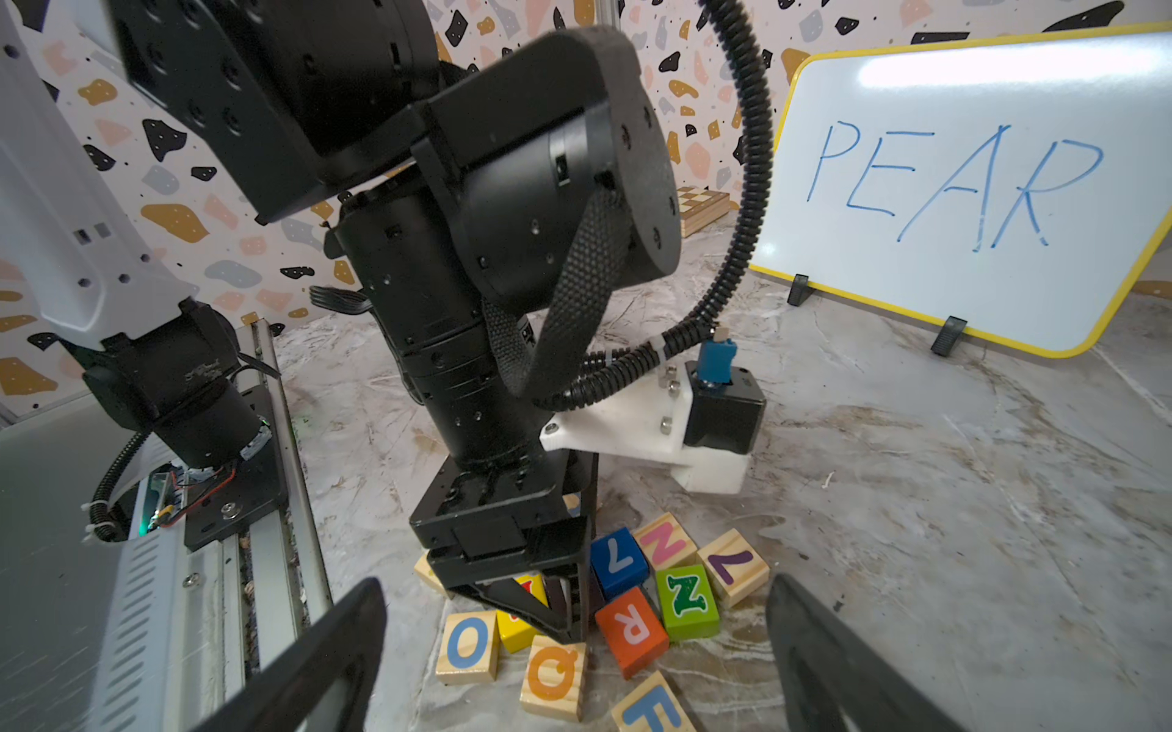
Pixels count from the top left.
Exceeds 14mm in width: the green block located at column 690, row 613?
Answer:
yep
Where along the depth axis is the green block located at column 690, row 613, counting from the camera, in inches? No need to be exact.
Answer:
The green block located at column 690, row 613 sits about 9in away.
